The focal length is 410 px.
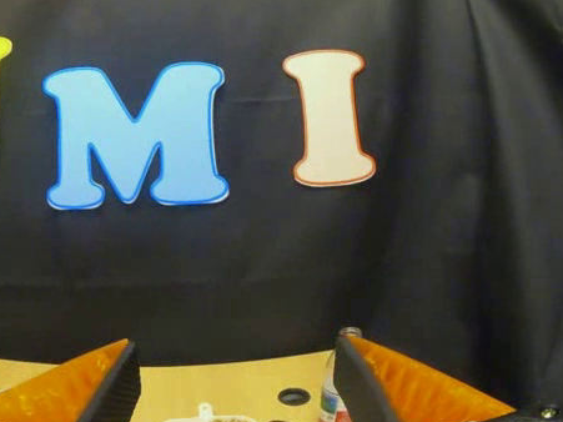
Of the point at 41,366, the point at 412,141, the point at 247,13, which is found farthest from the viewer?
the point at 412,141

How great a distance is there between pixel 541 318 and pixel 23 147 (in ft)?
3.69

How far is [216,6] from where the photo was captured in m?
0.73

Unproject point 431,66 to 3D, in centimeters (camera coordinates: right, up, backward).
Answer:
(36.7, 37.7, -85.4)

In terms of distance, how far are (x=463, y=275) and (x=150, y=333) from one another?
714 millimetres

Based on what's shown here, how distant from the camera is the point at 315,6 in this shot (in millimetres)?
794

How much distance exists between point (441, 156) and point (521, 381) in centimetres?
62.1

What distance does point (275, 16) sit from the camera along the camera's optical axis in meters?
0.77

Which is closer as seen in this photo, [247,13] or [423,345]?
[247,13]

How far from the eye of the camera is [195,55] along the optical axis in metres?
0.72

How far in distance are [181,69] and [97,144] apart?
0.23 meters

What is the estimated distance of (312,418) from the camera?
0.55 metres

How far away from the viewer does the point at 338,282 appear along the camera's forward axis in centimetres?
84.6

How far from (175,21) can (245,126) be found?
0.940 ft

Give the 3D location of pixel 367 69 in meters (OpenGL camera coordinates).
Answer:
(0.199, 0.351, -0.828)

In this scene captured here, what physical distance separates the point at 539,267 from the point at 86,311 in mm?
939

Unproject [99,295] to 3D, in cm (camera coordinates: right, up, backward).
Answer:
(-34.6, -19.3, -70.5)

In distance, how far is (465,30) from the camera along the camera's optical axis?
2.860ft

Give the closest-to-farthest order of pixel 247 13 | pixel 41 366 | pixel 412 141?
pixel 41 366 < pixel 247 13 < pixel 412 141

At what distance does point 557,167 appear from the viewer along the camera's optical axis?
0.74 m

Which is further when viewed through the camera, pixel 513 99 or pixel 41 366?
pixel 513 99

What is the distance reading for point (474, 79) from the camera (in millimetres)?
873

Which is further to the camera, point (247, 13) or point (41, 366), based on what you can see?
point (247, 13)
